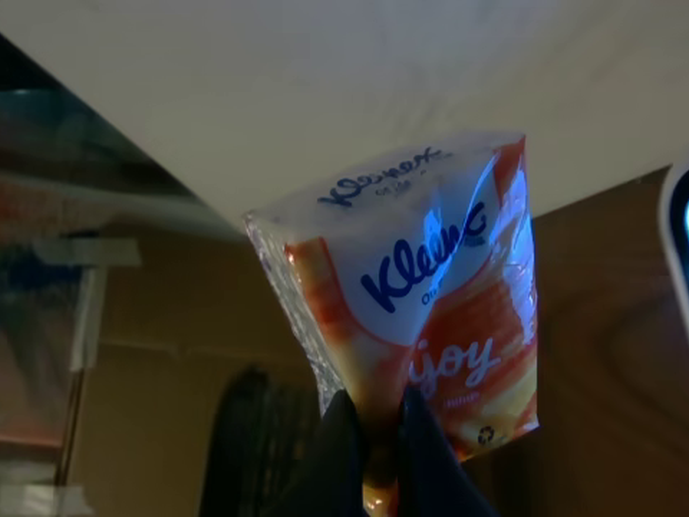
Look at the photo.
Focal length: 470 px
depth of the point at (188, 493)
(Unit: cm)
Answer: About 82.8 cm
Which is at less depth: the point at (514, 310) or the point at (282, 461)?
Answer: The point at (514, 310)
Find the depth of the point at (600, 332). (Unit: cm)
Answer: About 29.3 cm
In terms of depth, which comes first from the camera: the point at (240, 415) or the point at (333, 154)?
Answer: The point at (333, 154)
